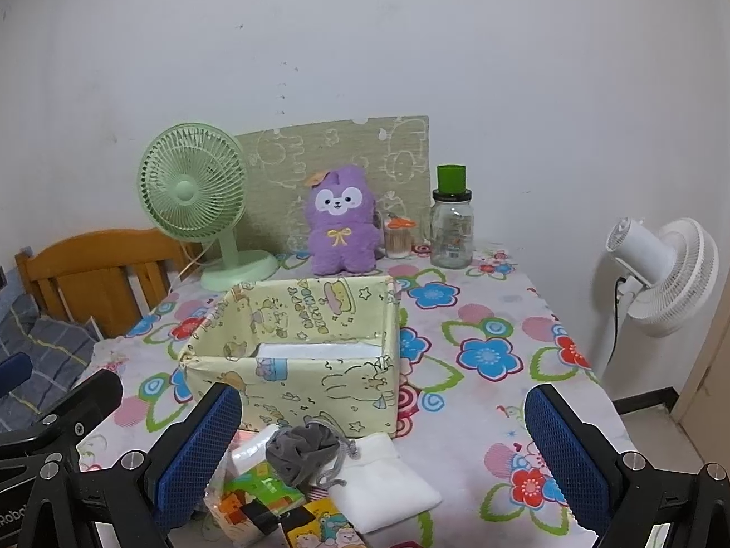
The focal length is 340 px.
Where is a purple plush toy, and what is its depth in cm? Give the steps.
Position in the image: (339, 207)
Edges: (308, 223), (372, 217)
Size in pixels = √((372 − 308)² + (223 − 217)²) = 64 px
True size ≈ 12.6 cm
Depth = focal length × true size ÷ size in pixels = 340 × 12.6 ÷ 64 = 66.9 cm
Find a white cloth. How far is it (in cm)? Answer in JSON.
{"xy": [383, 491], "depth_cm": 22.1}
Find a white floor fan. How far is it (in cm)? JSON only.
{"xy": [670, 265], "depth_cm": 54.0}
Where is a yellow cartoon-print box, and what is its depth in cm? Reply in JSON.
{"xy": [343, 320], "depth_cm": 40.5}
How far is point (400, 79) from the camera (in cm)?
60.3
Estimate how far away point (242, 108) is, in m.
0.627
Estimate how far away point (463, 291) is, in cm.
54.9
